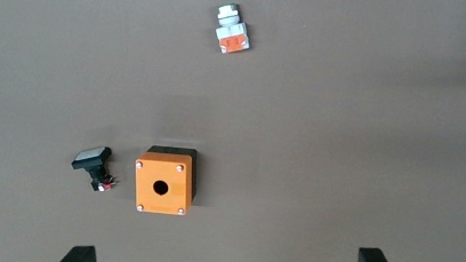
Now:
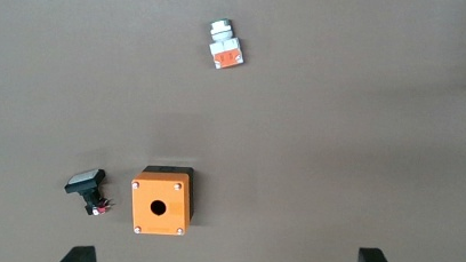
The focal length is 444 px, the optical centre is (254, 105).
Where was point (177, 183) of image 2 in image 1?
[179, 165]
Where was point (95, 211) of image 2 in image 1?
[100, 187]
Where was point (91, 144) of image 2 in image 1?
[98, 123]
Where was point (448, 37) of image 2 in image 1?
[458, 29]
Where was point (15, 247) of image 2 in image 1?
[24, 218]
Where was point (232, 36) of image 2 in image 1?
[239, 21]
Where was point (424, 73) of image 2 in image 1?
[431, 66]
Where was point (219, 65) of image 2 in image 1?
[225, 50]
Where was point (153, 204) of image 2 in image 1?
[156, 184]
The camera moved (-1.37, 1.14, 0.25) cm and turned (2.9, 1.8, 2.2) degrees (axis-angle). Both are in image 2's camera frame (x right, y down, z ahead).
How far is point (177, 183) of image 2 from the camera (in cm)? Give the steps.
In image 1: (179, 165)
Lens distortion: small
With the camera's turn undone = (179, 165) rotated by (-2.9, -1.8, -2.2) degrees = (167, 192)
Shift in x = 167 - 177 = -10 px
Pixels from centre = 167 - 254 = -87 px
Depth = (focal length × move right - pixels from centre × move ahead) / shift = (444 × (-1.37) - (-87) × 0.25) / (-10) = (-608.28 - (-21.75)) / (-10) = -586.53 / (-10) = 58.7 cm
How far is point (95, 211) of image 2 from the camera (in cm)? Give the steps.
In image 1: (100, 187)
Lens distortion: small
With the camera's turn undone = (100, 187) rotated by (-2.9, -1.8, -2.2) degrees = (86, 218)
Shift in x = 86 - 95 = -9 px, too small to triangulate
Depth ≈ 65.5 cm
